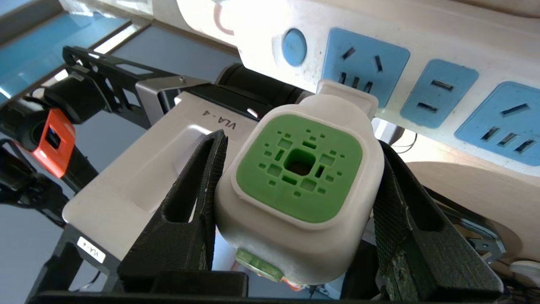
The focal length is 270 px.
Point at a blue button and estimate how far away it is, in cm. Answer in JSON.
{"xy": [295, 47], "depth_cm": 14.4}
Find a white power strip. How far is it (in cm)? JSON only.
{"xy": [482, 39], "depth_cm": 10.3}
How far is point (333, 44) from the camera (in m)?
0.132
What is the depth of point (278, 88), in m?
0.485
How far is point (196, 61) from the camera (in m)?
1.402
